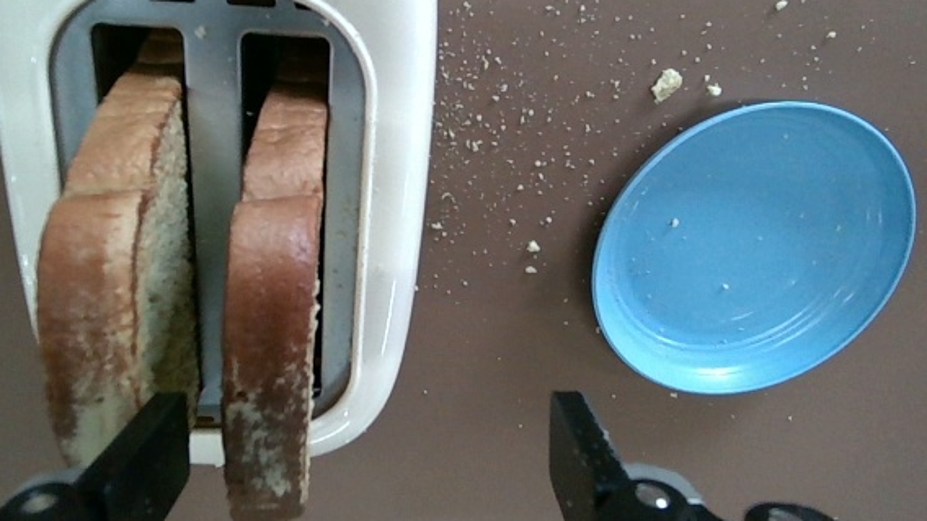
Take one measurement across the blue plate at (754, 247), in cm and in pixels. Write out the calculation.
Actual span ≈ 19.5 cm
Edges: (633, 367), (872, 128)
Span in pixels = sqrt((872 - 633)^2 + (367 - 128)^2) = 338 px
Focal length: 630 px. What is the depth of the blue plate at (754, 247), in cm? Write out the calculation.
Distance from the camera = focal length * actual span / span in pixels = 630 * 19.5 / 338 = 36.3 cm
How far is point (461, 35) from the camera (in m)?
0.34
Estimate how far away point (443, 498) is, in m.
0.46
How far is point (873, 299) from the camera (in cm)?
39.5
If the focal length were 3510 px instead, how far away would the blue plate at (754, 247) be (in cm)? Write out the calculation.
Distance from the camera = focal length * actual span / span in pixels = 3510 * 19.5 / 338 = 202.5 cm
